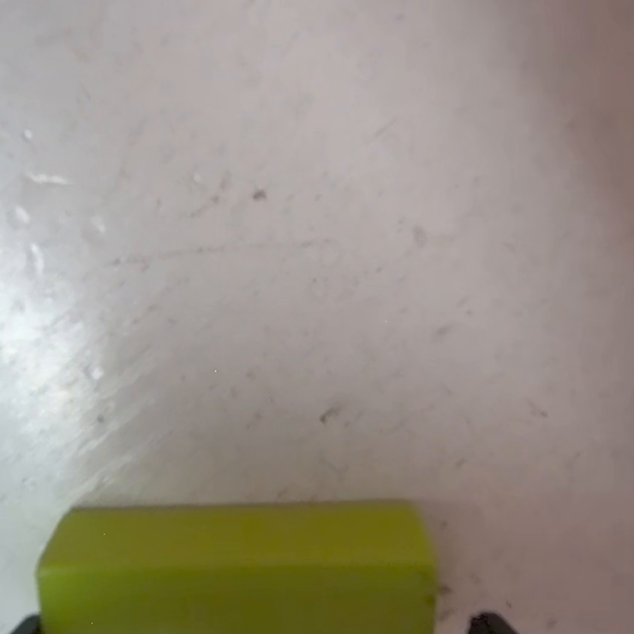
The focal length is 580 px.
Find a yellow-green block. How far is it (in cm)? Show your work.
Pixel: (218, 617)
Opposite edges: (41, 621), (433, 612)
Size in the image = √((433 - 41)² + (621 - 612)²) = 392 px
True size ≈ 5.8 cm
Depth = focal length × true size / size in the image = 580 × 5.8 / 392 = 8.6 cm
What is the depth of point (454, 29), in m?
0.08
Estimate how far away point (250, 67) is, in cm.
8.0
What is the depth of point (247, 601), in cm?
8.5
